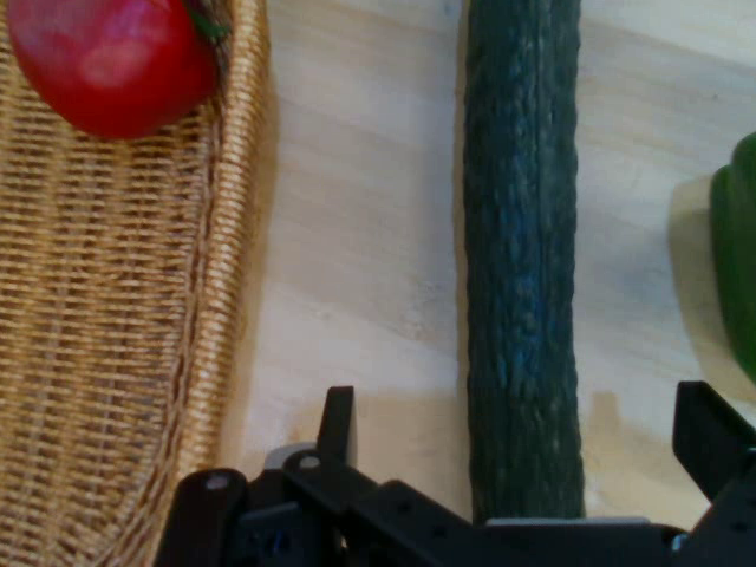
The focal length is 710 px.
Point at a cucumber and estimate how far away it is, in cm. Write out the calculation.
Position in the image: (523, 41)
Endpoints: (467, 261), (574, 260)
Size in the image = sqrt((574 - 467)^2 + (261 - 260)^2) = 107 px
Physical size: about 3.5 cm
Distance = focal length * physical size / size in the image = 710 * 3.5 / 107 = 23.2 cm
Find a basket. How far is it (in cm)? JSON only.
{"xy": [124, 236], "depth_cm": 29.6}
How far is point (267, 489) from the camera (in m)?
0.128
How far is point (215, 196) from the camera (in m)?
0.214
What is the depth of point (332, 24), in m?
0.309
